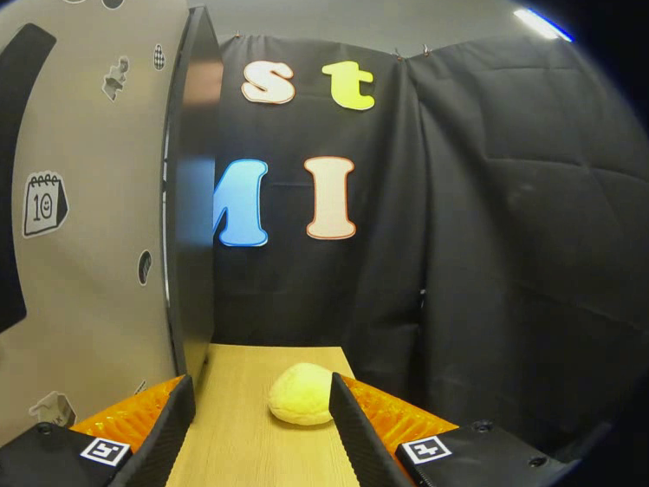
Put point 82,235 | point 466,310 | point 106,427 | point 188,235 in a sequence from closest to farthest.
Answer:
point 106,427
point 82,235
point 188,235
point 466,310

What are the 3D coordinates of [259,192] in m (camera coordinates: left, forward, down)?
(0.187, 0.791, -0.172)

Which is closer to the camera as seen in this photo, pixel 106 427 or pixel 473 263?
pixel 106 427

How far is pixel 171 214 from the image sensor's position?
321mm

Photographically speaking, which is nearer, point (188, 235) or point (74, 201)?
point (74, 201)

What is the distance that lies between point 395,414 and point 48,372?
19.8 cm

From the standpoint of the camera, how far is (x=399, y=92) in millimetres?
903

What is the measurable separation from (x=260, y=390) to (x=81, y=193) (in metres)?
0.612

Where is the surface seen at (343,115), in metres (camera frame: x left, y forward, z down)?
(-0.088, 0.863, -0.494)

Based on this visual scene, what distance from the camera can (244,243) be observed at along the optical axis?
78.2 cm

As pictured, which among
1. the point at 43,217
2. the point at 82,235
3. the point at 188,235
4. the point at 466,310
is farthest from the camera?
the point at 466,310

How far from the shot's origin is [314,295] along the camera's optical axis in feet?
2.802

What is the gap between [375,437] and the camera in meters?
0.077

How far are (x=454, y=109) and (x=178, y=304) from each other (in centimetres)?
97.2

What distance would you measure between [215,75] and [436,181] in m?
0.700

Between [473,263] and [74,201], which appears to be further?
[473,263]

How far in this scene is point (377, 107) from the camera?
0.890 metres

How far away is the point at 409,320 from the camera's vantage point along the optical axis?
0.867m

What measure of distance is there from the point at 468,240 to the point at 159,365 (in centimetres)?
79.6

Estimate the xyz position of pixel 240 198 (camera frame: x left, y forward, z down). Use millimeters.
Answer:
(240, 771, -151)

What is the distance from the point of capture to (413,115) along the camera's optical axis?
0.876 meters

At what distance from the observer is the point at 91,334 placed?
0.147 metres

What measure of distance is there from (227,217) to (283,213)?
16.7cm
